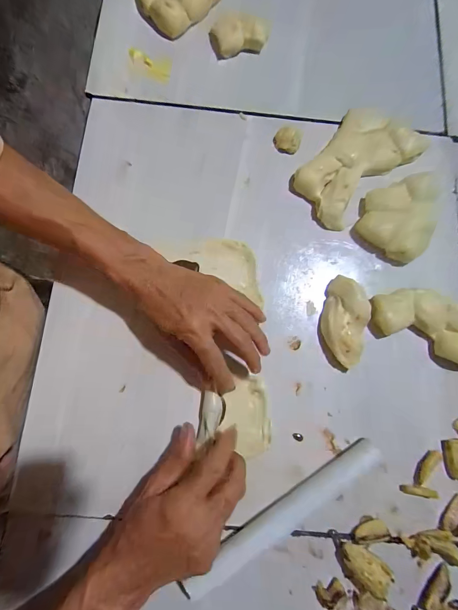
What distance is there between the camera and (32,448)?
0.31 meters

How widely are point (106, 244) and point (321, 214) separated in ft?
0.83

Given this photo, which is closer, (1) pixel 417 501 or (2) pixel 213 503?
(2) pixel 213 503

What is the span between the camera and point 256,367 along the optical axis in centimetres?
29.5

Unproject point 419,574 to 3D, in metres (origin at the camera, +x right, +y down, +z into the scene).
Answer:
(0.193, 0.272, 0.291)

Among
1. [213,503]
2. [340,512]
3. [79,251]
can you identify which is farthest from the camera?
[340,512]

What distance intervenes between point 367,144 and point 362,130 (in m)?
0.02

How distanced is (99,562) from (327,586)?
218 millimetres

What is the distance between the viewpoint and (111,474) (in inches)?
12.24

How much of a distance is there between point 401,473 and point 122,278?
35.6 centimetres

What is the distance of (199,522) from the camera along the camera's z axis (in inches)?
9.10

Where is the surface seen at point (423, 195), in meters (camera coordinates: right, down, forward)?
(0.245, -0.138, 0.363)

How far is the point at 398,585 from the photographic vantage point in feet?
0.94

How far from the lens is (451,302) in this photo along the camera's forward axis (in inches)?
13.18

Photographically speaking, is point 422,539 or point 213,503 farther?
point 422,539

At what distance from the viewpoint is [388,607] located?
0.28 meters

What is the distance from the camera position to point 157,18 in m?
0.41

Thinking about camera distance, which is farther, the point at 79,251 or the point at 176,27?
the point at 176,27

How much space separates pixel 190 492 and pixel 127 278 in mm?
198

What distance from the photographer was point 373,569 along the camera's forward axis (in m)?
0.27

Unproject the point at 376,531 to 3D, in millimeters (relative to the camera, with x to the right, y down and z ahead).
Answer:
(150, 230, 291)

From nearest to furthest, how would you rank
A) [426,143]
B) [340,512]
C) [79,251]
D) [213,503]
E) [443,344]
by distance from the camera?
[213,503] < [79,251] < [340,512] < [443,344] < [426,143]

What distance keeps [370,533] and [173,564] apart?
7.84 inches
